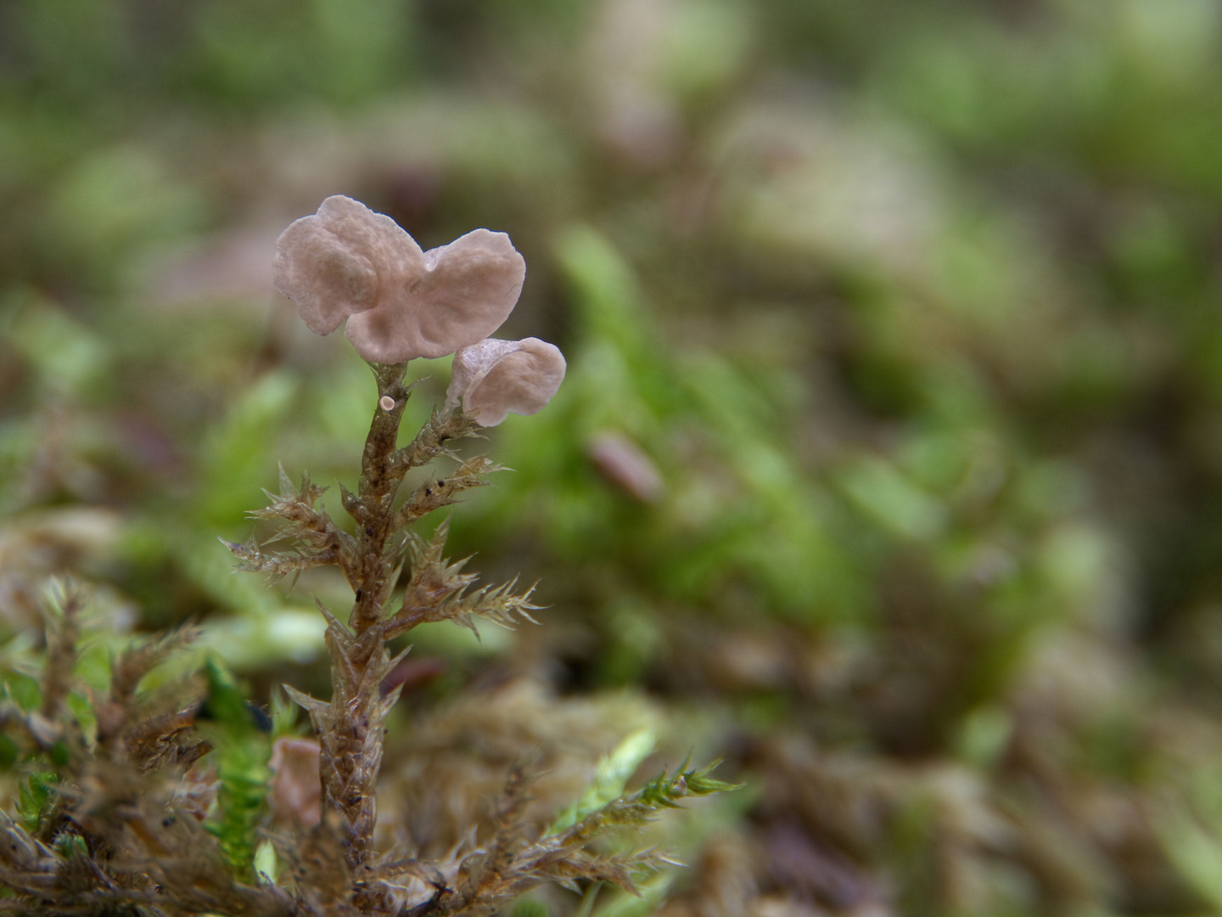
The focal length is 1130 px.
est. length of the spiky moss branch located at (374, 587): 1.8 cm
